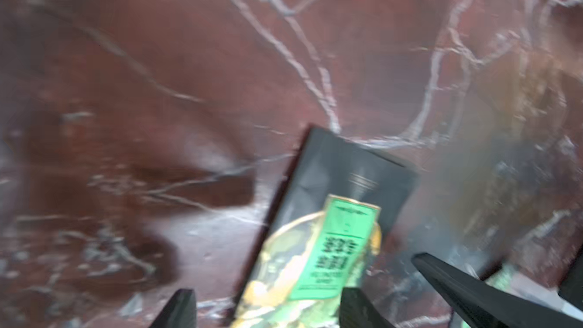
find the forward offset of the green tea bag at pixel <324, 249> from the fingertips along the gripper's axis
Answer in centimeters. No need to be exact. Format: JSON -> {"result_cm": 3}
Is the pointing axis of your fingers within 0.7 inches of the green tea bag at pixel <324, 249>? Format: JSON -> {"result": false}
